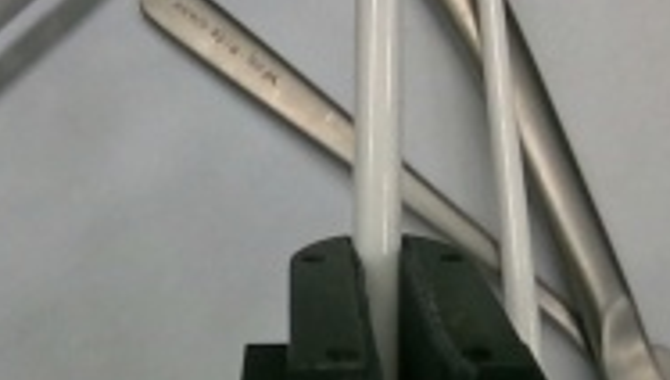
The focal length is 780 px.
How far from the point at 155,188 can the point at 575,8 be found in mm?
105

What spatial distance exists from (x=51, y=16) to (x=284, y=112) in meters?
0.058

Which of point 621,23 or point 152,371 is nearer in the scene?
point 152,371

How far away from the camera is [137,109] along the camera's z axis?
0.173m

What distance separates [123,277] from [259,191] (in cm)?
3.4

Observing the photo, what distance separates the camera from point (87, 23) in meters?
0.177

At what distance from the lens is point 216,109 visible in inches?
6.86

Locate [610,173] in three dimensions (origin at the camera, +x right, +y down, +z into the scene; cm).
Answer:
(6.2, -0.3, 17.7)

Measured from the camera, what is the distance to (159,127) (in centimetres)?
17.3

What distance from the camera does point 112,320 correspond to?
161 millimetres

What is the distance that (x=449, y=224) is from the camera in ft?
0.552

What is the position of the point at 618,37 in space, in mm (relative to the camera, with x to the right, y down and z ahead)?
(66, -35, 185)

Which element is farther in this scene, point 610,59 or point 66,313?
point 610,59

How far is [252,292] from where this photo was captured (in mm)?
164

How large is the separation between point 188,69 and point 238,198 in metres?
0.032

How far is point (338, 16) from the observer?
0.182 metres

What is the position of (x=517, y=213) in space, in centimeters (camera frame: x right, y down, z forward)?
(3.9, 0.5, 17.0)

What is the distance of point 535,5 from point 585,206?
5.0 cm

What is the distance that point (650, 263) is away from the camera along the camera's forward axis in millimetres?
172

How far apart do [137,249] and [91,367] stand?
0.027 meters
